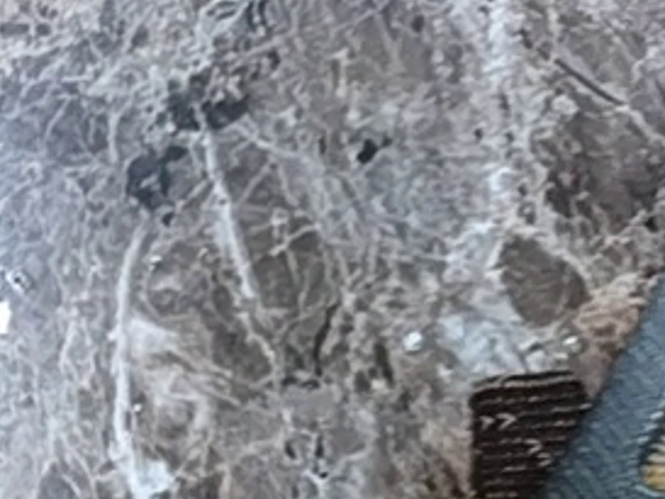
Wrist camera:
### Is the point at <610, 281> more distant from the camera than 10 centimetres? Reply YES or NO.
YES

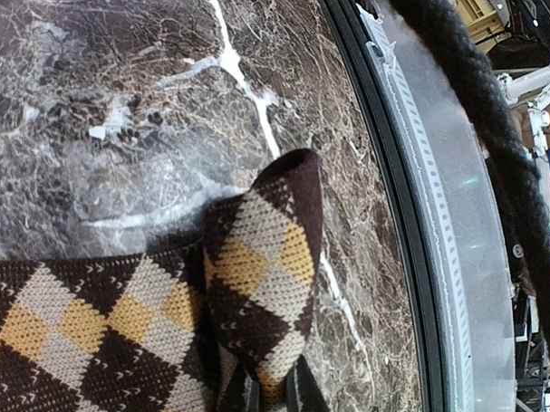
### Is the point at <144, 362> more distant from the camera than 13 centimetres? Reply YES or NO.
NO

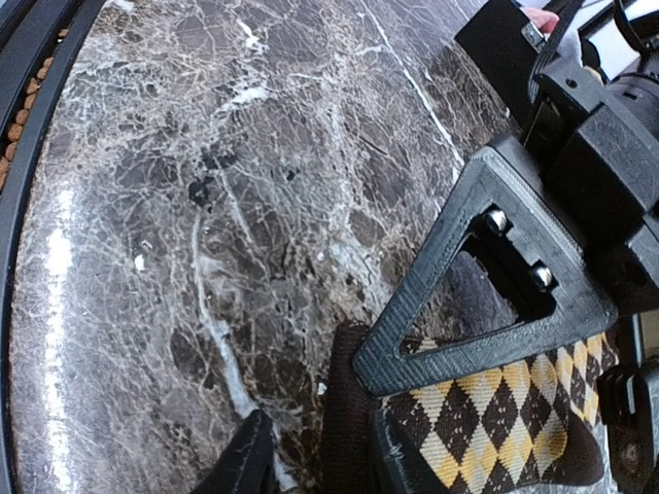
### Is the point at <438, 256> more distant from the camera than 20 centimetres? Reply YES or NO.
NO

